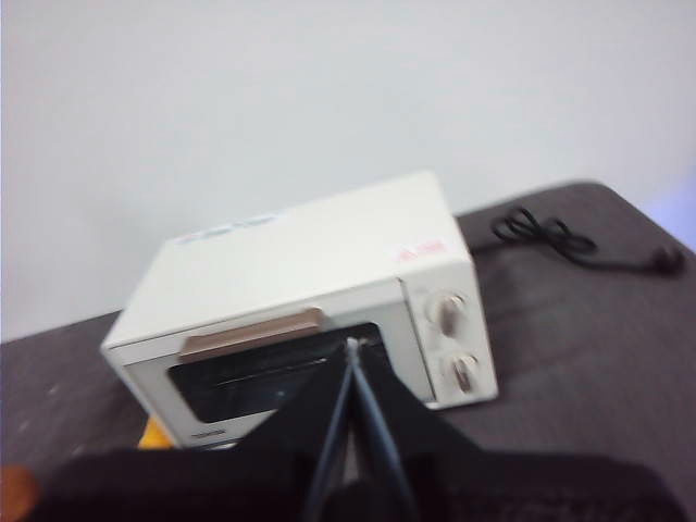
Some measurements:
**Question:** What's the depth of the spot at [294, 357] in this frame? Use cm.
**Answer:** 49.3

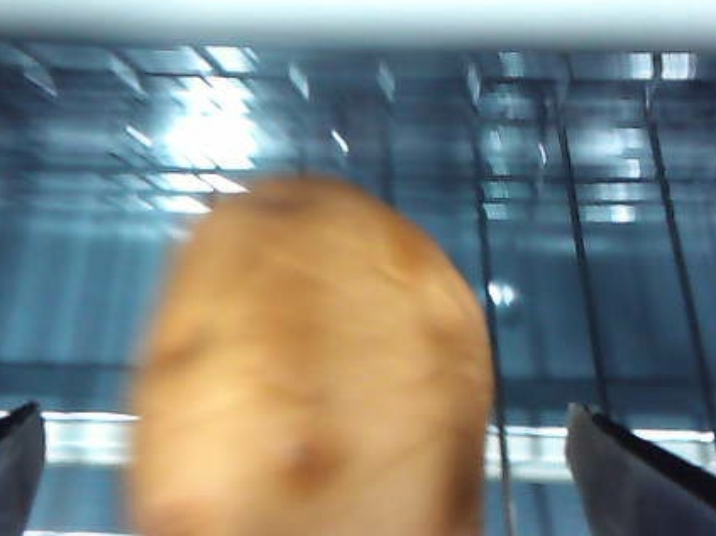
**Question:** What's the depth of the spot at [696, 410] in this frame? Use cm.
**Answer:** 21.7

